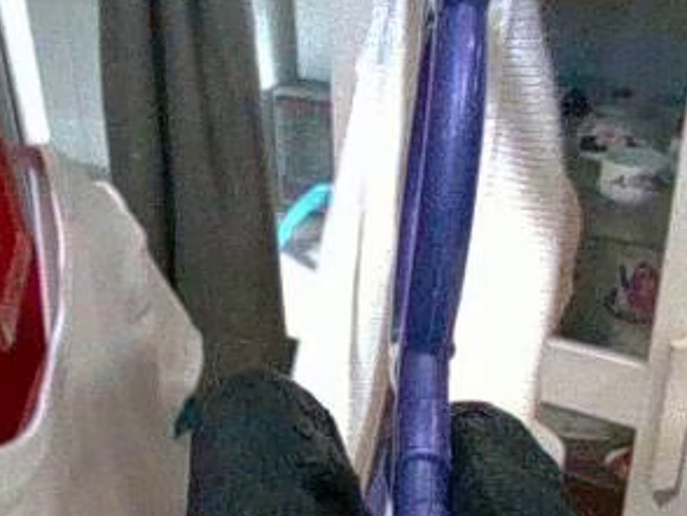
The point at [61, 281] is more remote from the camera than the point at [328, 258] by 0.194 metres.
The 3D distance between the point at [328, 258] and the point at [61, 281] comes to 0.218 metres.
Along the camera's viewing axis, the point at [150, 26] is 1.264 metres out.
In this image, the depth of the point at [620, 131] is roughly 0.784 metres.
